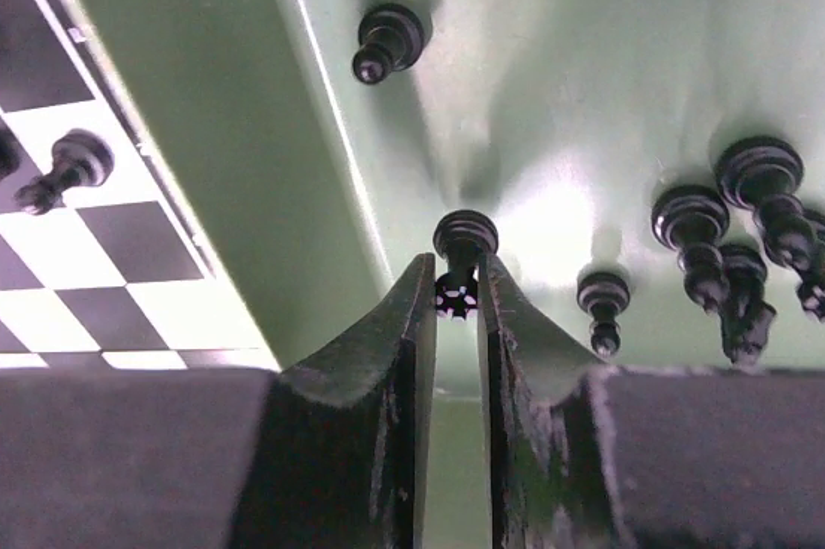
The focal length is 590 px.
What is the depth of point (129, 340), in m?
0.208
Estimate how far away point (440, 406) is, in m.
0.219
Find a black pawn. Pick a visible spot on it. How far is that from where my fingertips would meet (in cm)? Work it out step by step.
Where the fingertips would meet: pixel (454, 273), depth: about 14.9 cm
Black pawn: pixel (82, 157), depth: about 15.2 cm
Forward = object depth - fingertip depth = 15.2 - 14.9 = 0.3 cm
Right of the fingertips: about -9.8 cm
Down from the fingertips: about -3.0 cm
Total distance = sqrt(forward^2 + right^2 + down^2) = sqrt(0.3^2 + (-9.8)^2 + (-3.0)^2) = 10.3 cm
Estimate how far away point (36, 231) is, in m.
0.180
